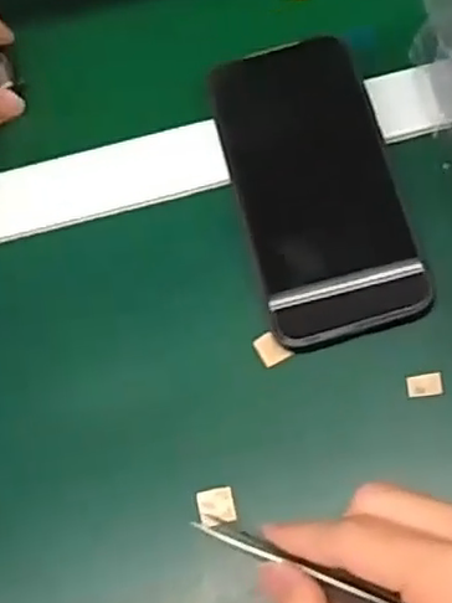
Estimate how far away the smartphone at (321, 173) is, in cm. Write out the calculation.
Opposite edges: (276, 47), (361, 334)
Physical span across the view ≈ 14.9 cm
Span in pixels = √((361 - 276)² + (334 - 47)²) = 299 px
Focal length ≈ 820 px
Distance = focal length × physical span / span in pixels = 820 × 14.9 / 299 = 40.9 cm
